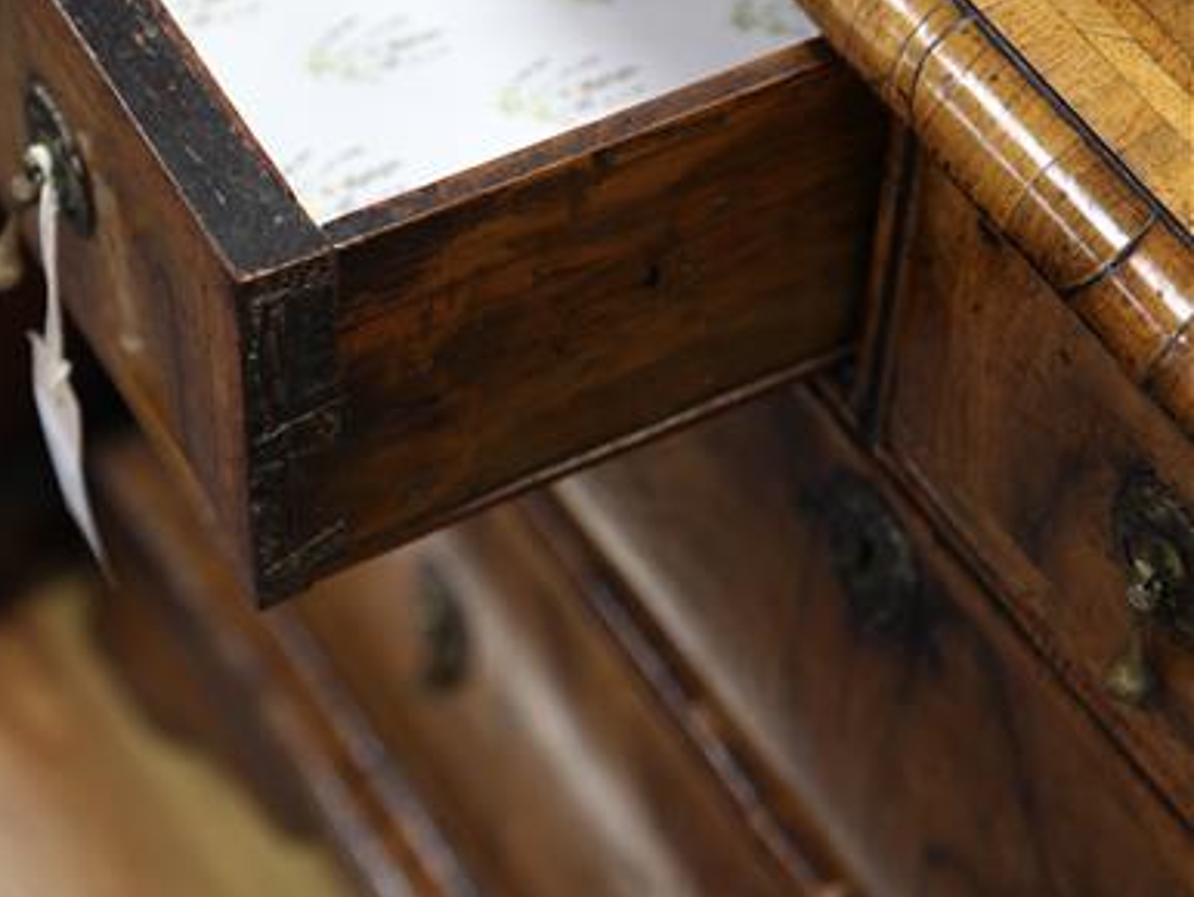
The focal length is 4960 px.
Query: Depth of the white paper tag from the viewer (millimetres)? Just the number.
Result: 1189
